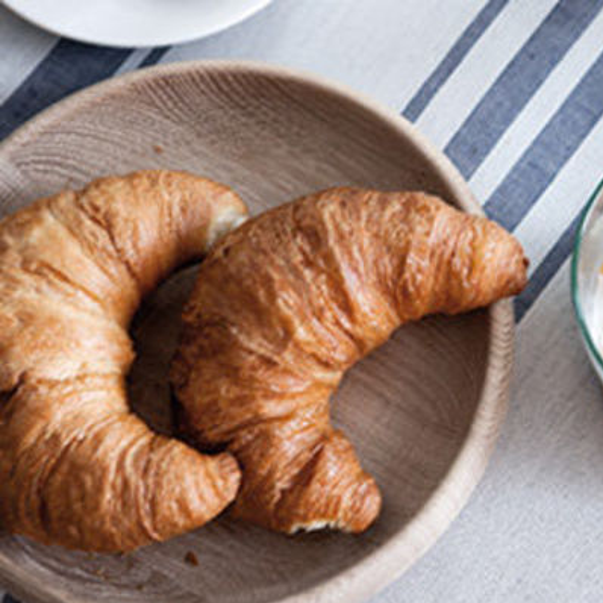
How far back from the lens is the baked croissant located at column 317, row 334?
A) 0.581 m
B) 2.068 m
C) 1.096 m
A) 0.581 m

Can you measure the baked croissant located at column 317, row 334 to the surface at column 50, row 5?
A) 0.094 m
B) 0.168 m
B) 0.168 m

Give the depth of the surface at column 553, row 123 relative to the camera.
A) 1.136 m
B) 0.652 m
B) 0.652 m

How far back from the lens is the surface at column 297, row 517?
A) 0.577 m
B) 0.381 m
A) 0.577 m

Checking: how far is the surface at column 64, row 521 from the surface at column 553, row 123?
A) 0.104 m
B) 0.496 m
C) 0.048 m
D) 0.227 m
D) 0.227 m

